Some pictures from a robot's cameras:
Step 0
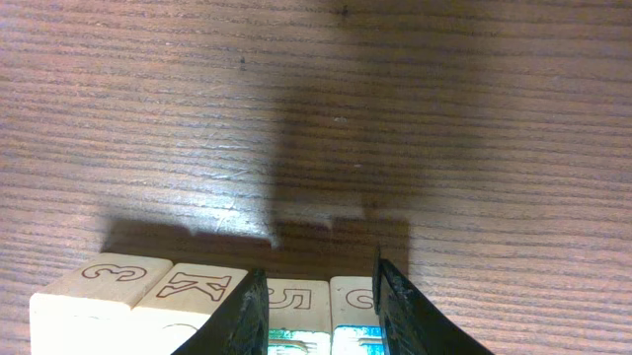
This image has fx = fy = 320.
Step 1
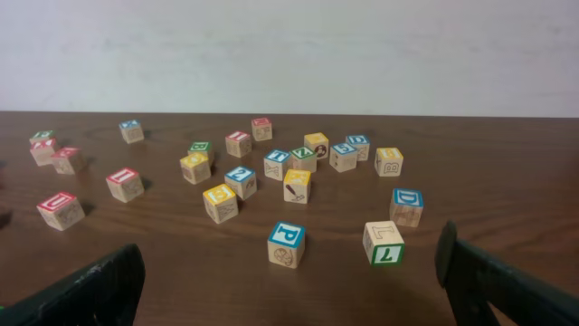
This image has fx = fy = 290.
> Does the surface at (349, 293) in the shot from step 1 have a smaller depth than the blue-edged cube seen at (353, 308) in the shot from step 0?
No.
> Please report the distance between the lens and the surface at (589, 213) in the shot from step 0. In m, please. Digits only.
0.116
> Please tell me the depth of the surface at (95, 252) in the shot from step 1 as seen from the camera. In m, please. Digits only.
0.316
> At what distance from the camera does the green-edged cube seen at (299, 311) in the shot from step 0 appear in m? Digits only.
0.102
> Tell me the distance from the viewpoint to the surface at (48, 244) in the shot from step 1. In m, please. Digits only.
0.327
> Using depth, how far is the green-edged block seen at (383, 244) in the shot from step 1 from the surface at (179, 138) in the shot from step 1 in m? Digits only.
0.408
